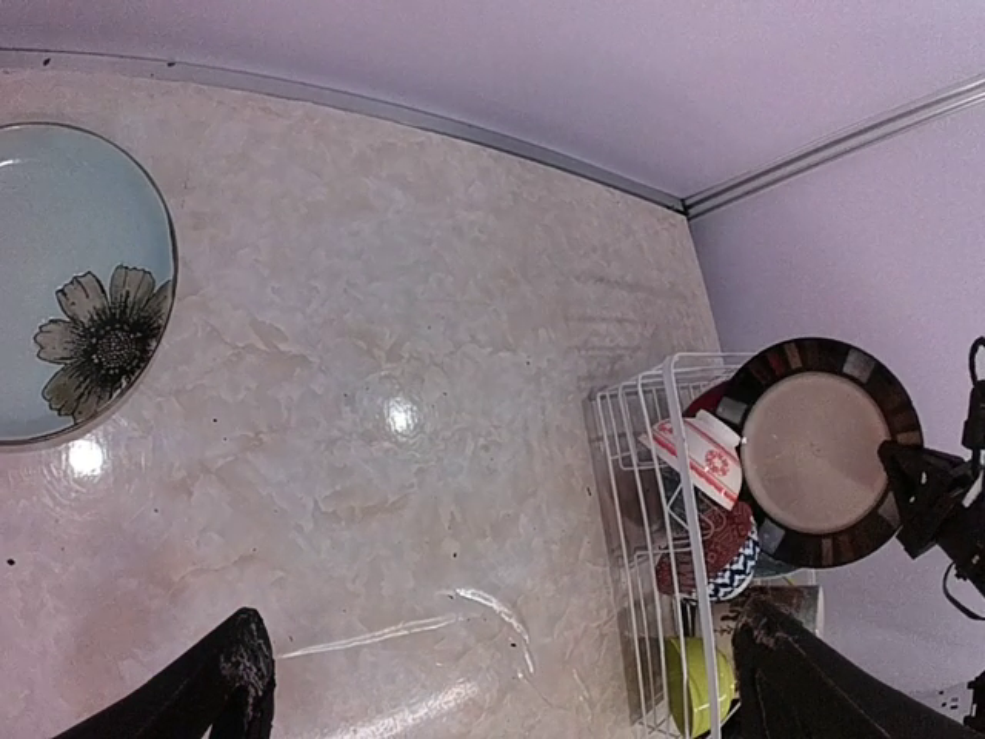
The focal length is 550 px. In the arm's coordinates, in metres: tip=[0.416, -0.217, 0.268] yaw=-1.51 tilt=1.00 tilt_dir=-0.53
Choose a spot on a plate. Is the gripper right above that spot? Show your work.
Plate: at (86, 237)
Spot straight below the gripper: (215, 567)
Gap right in the image ≈ -0.112 m
Gap up in the image ≈ 0.181 m
Image right, in the arm's axes = (cos(yaw), sin(yaw)) = (cos(-1.51), sin(-1.51)) = (0.061, -0.998)
Image up, in the arm's axes = (-sin(yaw), cos(yaw)) = (0.998, 0.061)
Move = gap right × image right + gap up × image up = -0.112 × (0.061, -0.998) + 0.181 × (0.998, 0.061) = (0.174, 0.123) m
New position = tip + move = (0.416, -0.217) + (0.174, 0.123) = (0.590, -0.094) m
Length of the move = √(0.174² + 0.123²) = 0.213 m
Lined up (within 0.02 m)? 0.213 ≥ 0.02, so no
